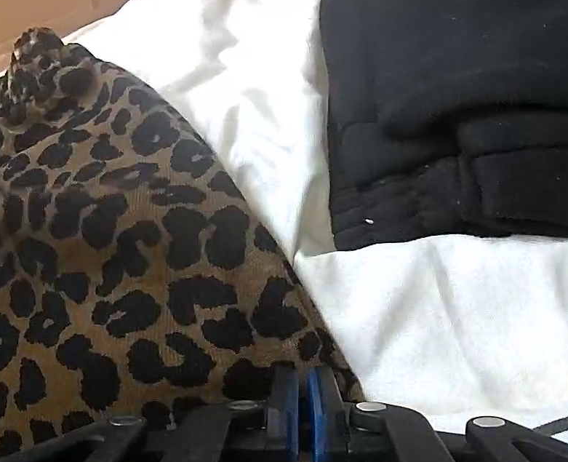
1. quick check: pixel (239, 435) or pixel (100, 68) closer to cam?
Of pixel (239, 435) and pixel (100, 68), nearest the camera position is pixel (239, 435).
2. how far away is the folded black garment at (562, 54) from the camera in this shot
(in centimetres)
The folded black garment at (562, 54) lies at roughly 15.9 centimeters from the camera.
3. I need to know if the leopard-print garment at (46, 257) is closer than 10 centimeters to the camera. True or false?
false
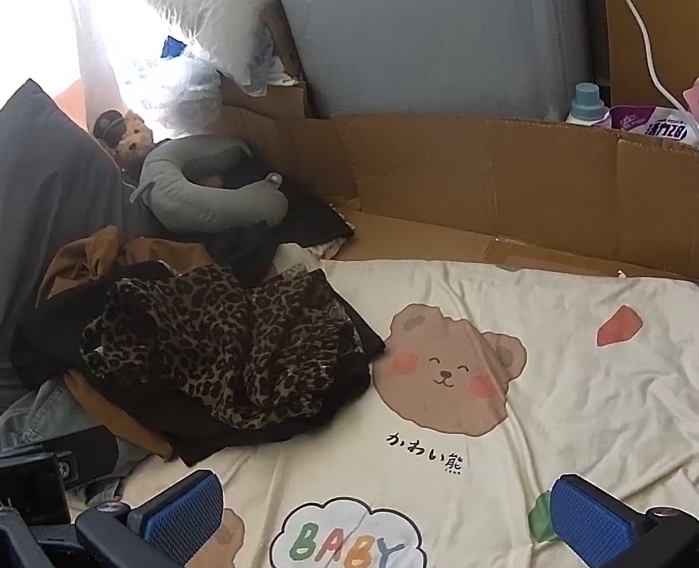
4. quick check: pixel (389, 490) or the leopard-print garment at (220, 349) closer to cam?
Of pixel (389, 490) and the leopard-print garment at (220, 349), nearest the camera position is pixel (389, 490).
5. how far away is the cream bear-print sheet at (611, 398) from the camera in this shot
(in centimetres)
The cream bear-print sheet at (611, 398) lies at roughly 55.8 centimeters from the camera.
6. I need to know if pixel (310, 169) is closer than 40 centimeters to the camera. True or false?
false
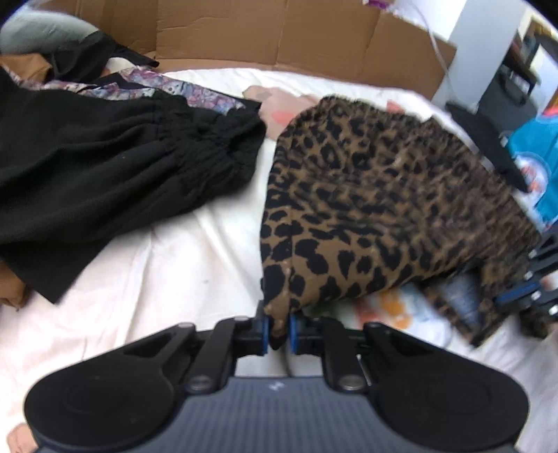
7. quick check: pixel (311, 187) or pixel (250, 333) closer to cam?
Of pixel (311, 187) and pixel (250, 333), nearest the camera position is pixel (250, 333).
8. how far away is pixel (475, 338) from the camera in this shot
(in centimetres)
Pixel (475, 338) lies at roughly 17.8 centimeters from the camera.
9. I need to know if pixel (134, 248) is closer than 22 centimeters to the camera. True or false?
true
